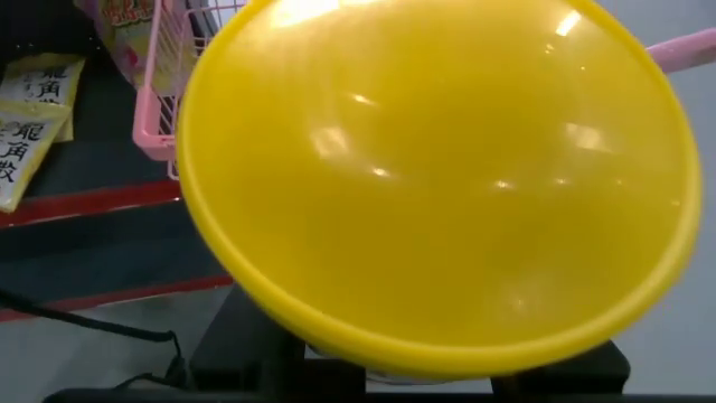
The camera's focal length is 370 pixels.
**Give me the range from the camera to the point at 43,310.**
About 36.1 inches.

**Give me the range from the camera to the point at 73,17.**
About 24.2 inches.

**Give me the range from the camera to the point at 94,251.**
About 36.9 inches.

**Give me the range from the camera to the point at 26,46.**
About 25.5 inches.

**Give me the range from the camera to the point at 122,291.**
About 35.7 inches.

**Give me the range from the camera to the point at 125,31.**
About 22.1 inches.

